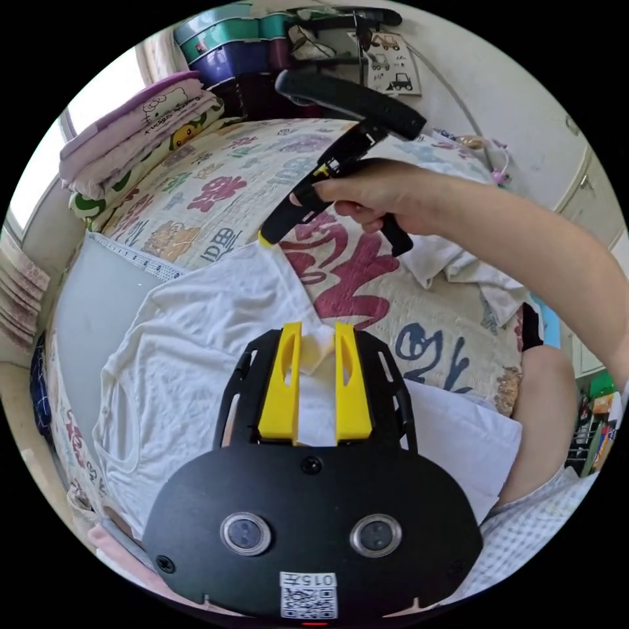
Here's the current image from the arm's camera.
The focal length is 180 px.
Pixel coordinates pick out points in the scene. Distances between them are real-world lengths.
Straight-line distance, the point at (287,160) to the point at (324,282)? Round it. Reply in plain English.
38 cm or so.
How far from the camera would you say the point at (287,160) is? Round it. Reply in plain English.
Depth: 36 cm.
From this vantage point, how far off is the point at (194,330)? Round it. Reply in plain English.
20 cm from the camera.
